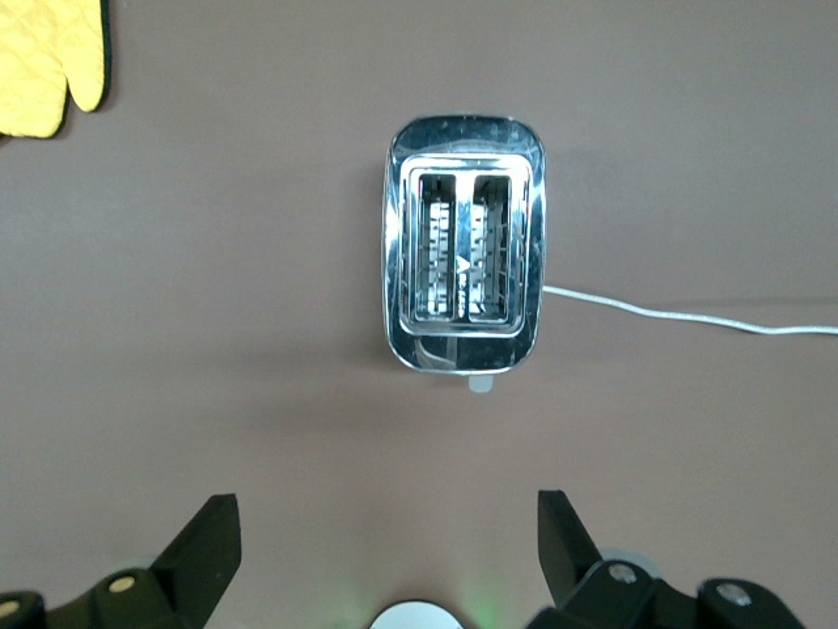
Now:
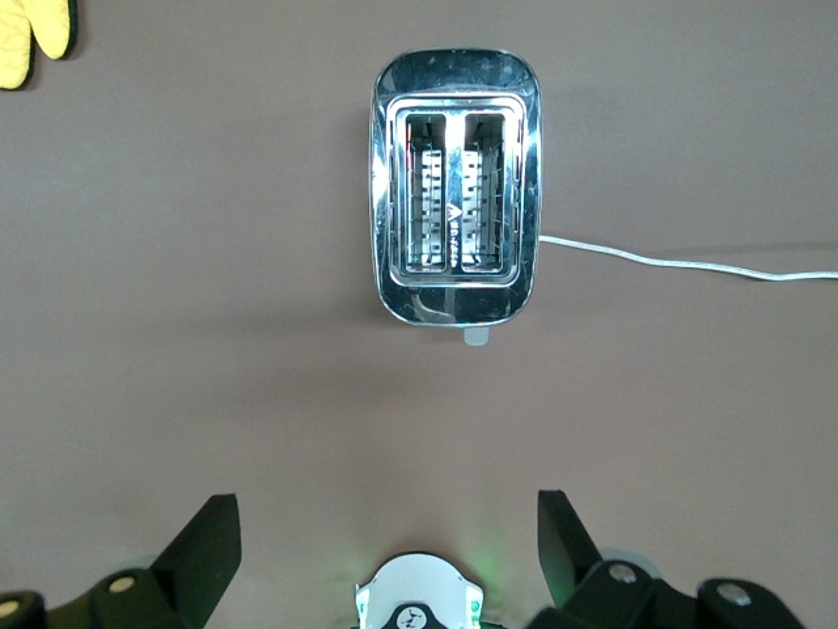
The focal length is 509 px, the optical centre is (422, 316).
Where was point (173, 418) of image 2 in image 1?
[176, 458]
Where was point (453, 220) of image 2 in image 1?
[462, 273]
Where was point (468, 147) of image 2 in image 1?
[475, 202]
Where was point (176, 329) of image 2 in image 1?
[184, 369]
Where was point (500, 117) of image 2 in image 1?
[507, 177]
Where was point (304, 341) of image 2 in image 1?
[310, 383]
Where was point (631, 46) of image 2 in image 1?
[628, 112]
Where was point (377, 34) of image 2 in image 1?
[391, 96]
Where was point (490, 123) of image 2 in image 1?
[496, 181]
